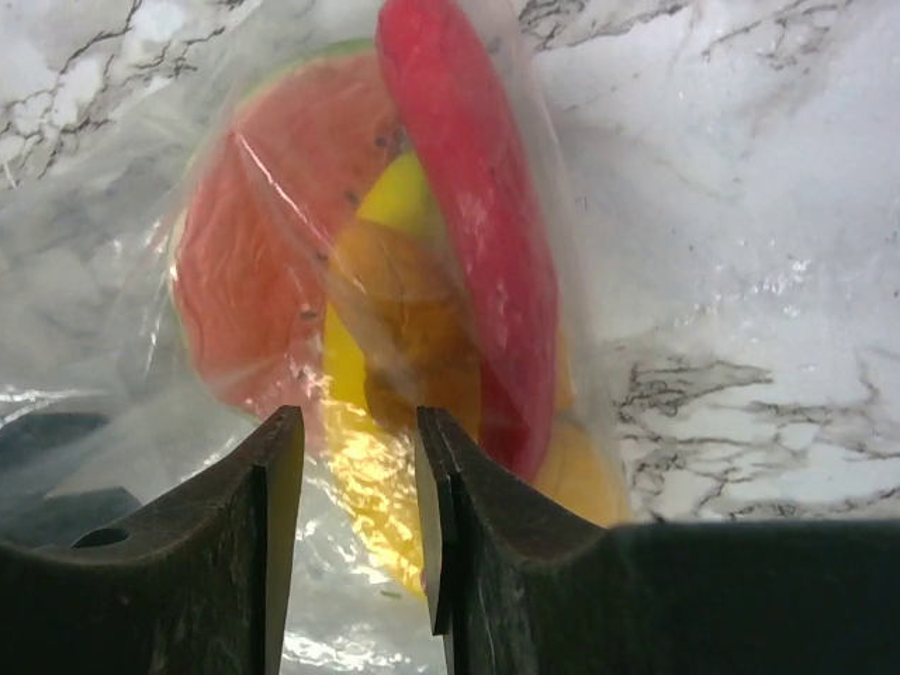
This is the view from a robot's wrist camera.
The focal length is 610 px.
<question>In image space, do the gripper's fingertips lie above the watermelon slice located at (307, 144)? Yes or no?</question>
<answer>No.</answer>
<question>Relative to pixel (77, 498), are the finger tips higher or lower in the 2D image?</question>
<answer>Higher.</answer>
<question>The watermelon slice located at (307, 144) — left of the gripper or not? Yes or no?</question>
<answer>Yes.</answer>
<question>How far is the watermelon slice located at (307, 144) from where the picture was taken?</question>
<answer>About 165 millimeters.</answer>
